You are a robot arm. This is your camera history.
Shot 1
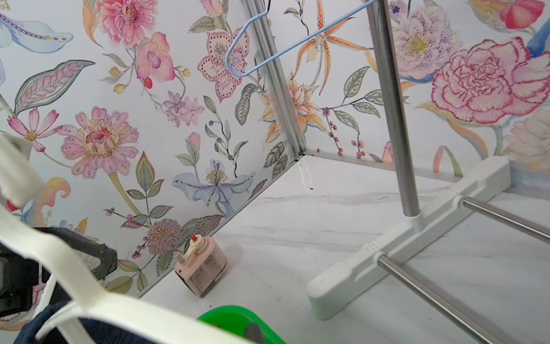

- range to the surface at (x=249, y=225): 694 mm.
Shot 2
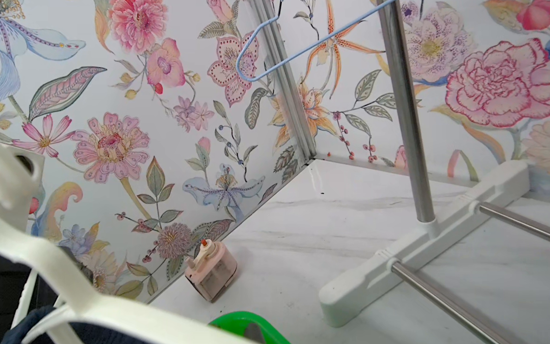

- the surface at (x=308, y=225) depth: 655 mm.
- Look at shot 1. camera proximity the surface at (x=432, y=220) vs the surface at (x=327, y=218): The surface at (x=432, y=220).
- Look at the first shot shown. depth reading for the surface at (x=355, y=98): 720 mm.
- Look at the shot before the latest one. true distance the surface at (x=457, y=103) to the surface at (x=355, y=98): 195 mm.
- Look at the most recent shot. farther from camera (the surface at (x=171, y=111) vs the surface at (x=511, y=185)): The surface at (x=171, y=111).
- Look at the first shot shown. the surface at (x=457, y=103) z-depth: 587 mm.
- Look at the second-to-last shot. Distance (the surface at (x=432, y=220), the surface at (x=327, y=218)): 186 mm.
